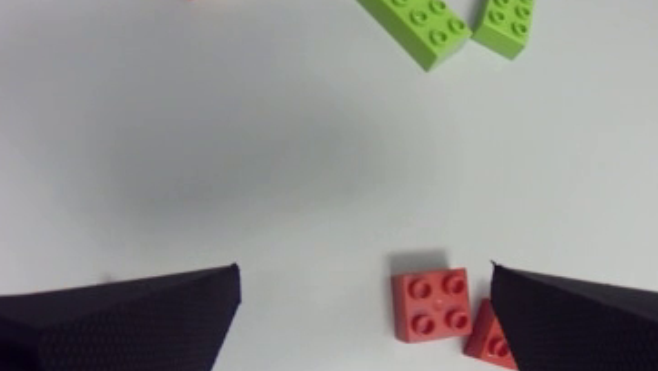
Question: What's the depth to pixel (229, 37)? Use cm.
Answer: I'd estimate 21.6 centimetres.

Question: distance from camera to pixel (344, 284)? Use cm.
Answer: The depth is 19.1 centimetres.

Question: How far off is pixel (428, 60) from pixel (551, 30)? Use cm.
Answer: 11.6 centimetres

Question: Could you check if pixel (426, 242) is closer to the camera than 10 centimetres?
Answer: no

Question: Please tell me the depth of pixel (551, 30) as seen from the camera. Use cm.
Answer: Roughly 24.8 centimetres.

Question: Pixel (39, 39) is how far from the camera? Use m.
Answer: The camera is 0.202 metres from pixel (39, 39).

